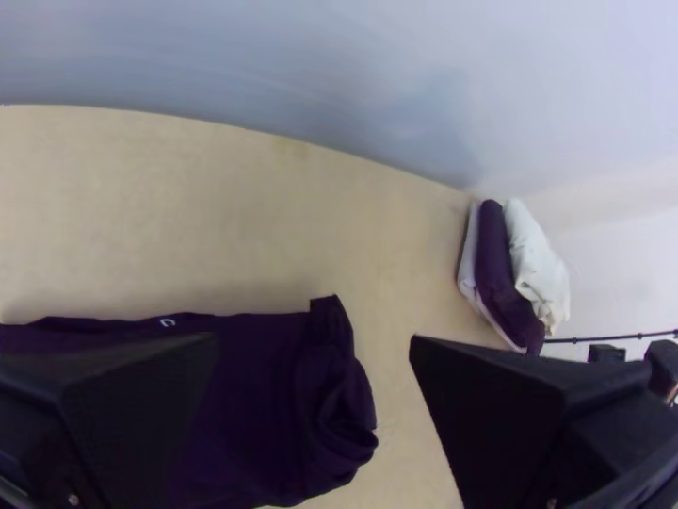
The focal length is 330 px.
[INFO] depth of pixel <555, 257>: 536 mm.
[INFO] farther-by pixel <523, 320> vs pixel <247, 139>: 187 mm.
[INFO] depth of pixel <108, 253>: 206 mm.
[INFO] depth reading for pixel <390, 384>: 369 mm.
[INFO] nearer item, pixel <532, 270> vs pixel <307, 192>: Pixel <307, 192>.
